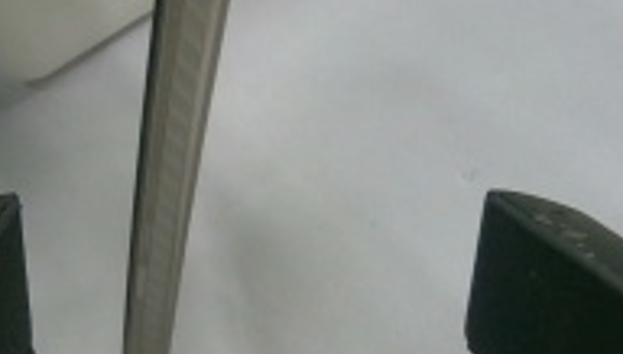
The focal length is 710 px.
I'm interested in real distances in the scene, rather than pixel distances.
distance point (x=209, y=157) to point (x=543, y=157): 0.116m
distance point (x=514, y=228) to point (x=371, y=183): 0.146m
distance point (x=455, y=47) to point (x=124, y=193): 0.137m
